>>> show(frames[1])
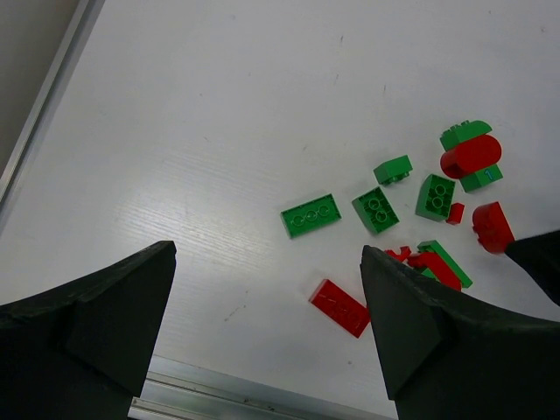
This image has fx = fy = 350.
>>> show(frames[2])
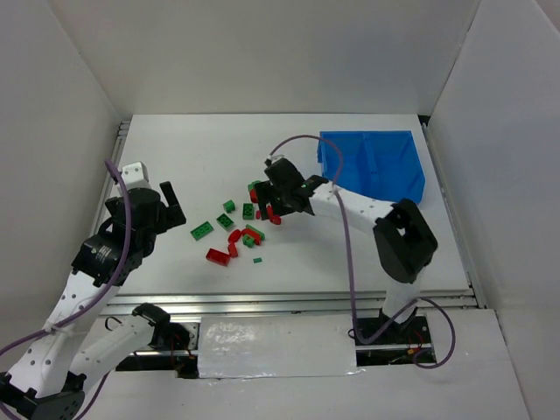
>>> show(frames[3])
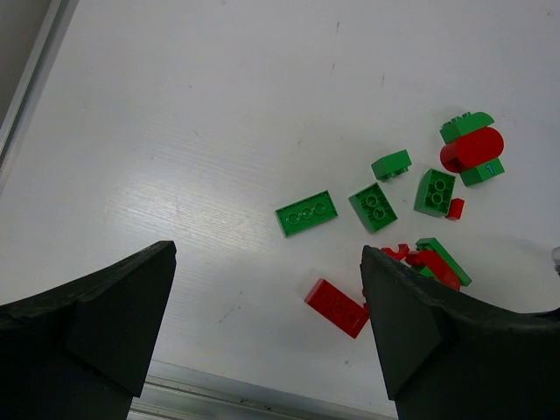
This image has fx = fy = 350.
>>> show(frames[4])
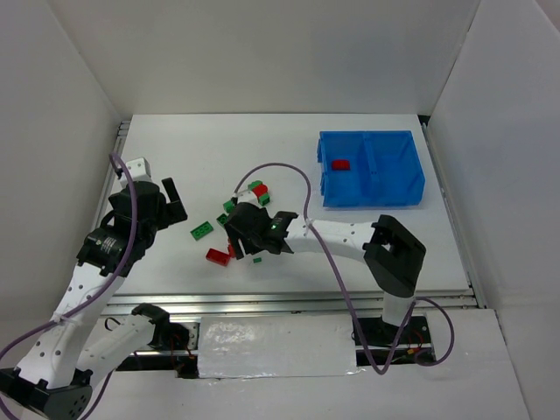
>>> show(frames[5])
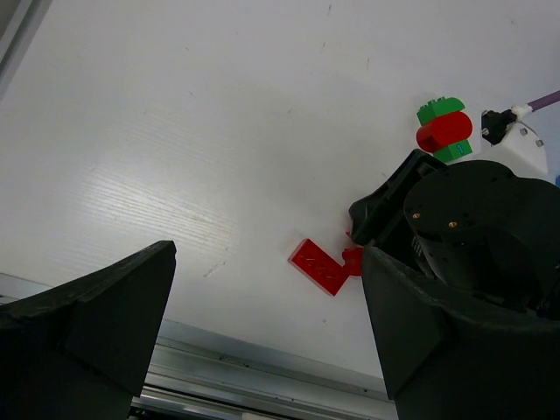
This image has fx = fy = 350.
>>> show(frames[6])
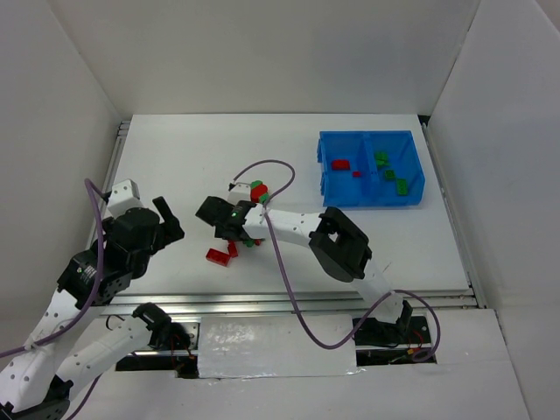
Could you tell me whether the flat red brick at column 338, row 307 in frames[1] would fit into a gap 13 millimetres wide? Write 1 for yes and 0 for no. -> 0
